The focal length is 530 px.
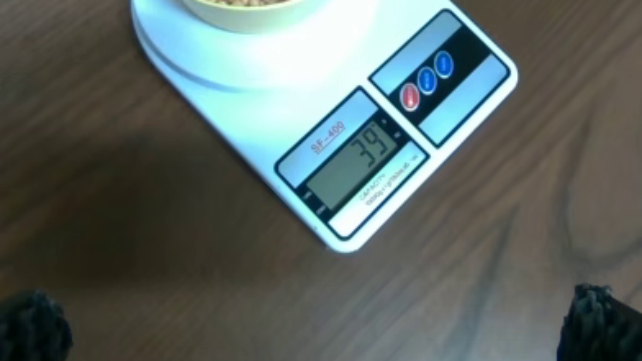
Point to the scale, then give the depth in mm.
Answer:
(441, 110), 296 mm

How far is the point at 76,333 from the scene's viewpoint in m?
0.277

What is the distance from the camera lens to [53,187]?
11.65 inches

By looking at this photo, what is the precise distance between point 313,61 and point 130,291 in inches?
6.10

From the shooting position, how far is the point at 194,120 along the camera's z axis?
0.308 metres

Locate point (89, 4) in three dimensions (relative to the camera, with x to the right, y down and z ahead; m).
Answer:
(-0.147, -0.111, 0.326)

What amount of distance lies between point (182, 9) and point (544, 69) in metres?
0.217

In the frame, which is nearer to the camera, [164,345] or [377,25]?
[164,345]

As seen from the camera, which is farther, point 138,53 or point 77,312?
point 138,53

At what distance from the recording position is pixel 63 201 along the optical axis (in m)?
0.294

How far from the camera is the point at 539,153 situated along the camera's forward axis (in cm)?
30.9

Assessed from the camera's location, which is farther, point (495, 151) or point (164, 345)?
point (495, 151)

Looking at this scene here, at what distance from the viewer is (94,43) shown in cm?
31.9

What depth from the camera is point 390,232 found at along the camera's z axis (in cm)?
29.5

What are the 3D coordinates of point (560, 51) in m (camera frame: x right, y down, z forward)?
(0.150, -0.080, 0.326)

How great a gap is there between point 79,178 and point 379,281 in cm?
17.5

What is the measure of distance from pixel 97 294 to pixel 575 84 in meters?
0.299

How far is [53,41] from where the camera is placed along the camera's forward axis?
319mm
